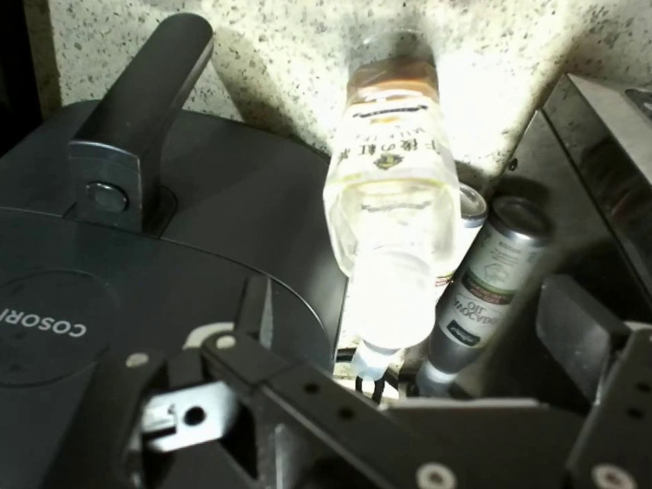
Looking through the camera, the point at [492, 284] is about 38.1cm away.
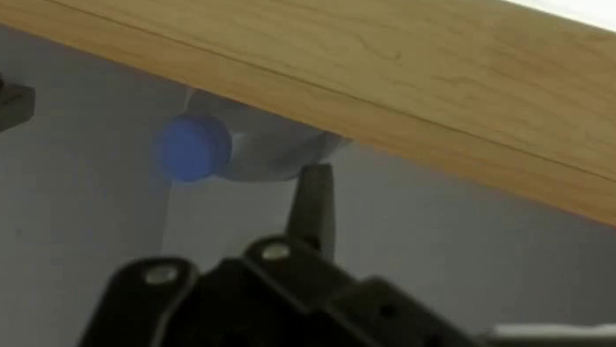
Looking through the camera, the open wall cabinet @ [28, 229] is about 45.3cm away.
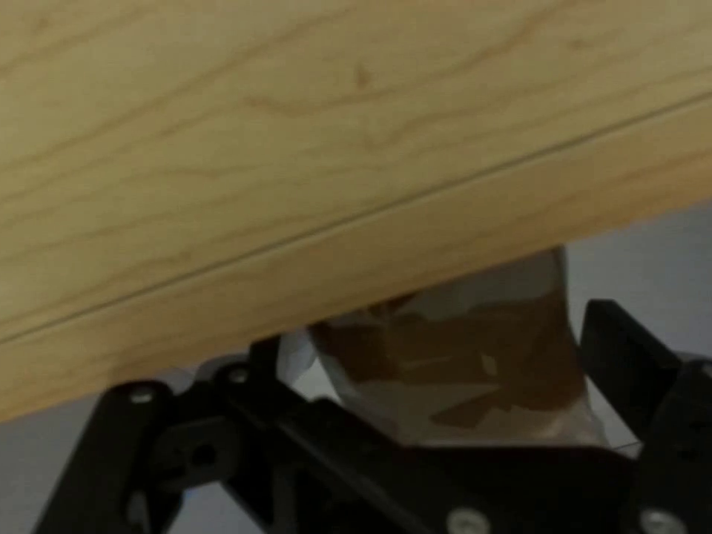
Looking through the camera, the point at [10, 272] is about 9.2cm away.
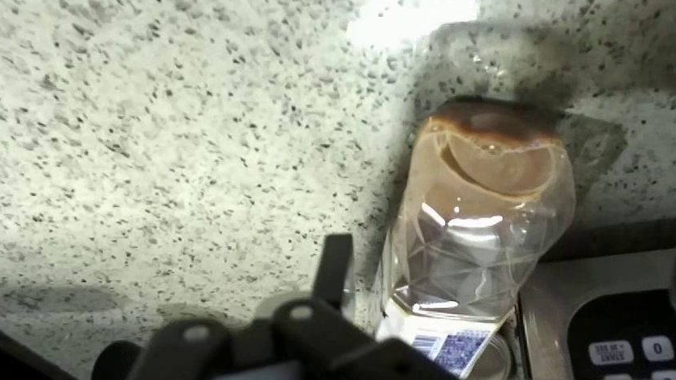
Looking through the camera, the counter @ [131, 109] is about 25.3cm away.
